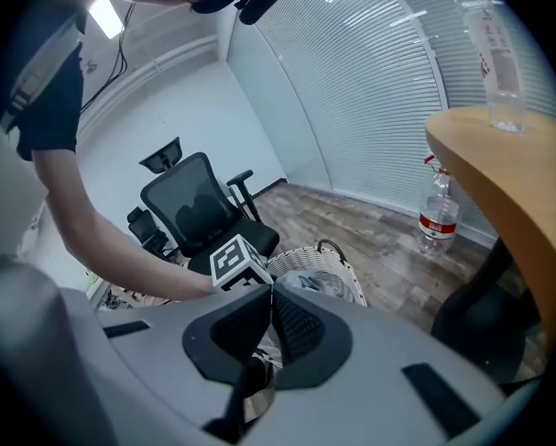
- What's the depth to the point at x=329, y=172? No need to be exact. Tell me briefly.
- That's 5 feet.
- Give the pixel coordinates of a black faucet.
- I can't tell, because I don't see any black faucet.
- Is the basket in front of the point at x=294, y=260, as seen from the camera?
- Yes
